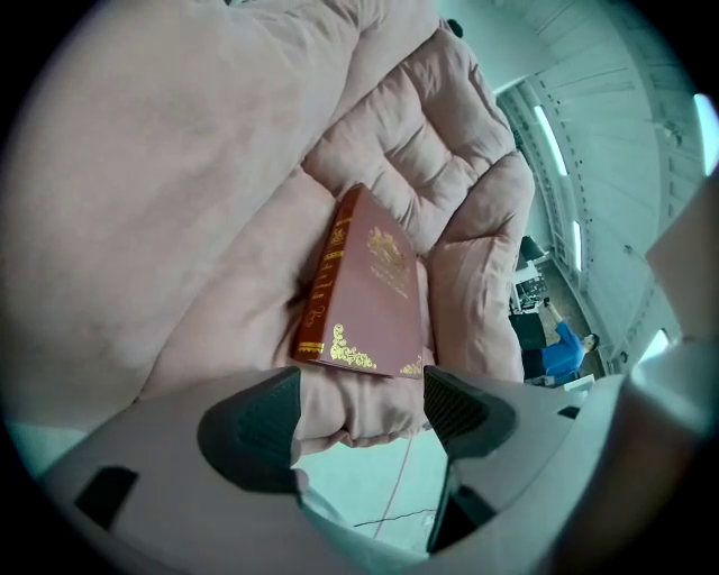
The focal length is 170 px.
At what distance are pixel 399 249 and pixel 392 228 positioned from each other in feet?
0.134

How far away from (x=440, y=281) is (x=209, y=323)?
1.262 ft

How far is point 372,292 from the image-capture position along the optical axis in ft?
0.618

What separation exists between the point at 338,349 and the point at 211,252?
0.117 m

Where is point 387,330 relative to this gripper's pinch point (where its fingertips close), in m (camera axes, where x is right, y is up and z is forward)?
(0.020, 0.003, 0.076)

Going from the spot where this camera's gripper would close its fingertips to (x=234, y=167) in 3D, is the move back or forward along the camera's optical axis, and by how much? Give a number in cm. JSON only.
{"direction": "back", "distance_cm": 4.2}

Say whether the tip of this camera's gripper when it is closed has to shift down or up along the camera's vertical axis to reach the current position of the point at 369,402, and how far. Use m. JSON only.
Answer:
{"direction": "down", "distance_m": 0.104}

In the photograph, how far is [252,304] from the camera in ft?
0.418

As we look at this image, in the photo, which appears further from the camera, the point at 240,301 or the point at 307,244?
the point at 307,244

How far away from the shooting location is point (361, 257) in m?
0.193

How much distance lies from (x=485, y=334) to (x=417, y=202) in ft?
1.000

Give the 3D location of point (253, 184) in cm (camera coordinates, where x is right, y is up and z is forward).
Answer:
(-7.5, 7.0, 9.6)

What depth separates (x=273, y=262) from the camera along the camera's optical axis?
0.156m

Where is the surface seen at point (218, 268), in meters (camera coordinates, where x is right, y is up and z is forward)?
(-0.115, 0.013, 0.113)

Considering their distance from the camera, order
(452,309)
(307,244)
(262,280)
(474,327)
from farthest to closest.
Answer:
1. (452,309)
2. (474,327)
3. (307,244)
4. (262,280)

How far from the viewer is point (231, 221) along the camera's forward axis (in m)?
0.096

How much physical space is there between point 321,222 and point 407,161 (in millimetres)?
246

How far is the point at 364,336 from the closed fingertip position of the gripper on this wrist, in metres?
0.049

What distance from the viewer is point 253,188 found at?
0.098m

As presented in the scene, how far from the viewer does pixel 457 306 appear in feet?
1.009

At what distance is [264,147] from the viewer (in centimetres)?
8.4

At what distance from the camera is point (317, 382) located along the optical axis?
15.8 centimetres

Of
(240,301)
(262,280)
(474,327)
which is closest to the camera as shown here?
(240,301)

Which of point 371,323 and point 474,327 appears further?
point 474,327

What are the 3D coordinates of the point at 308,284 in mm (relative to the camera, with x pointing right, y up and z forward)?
(-62, 1, 191)

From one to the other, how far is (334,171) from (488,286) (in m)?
0.358
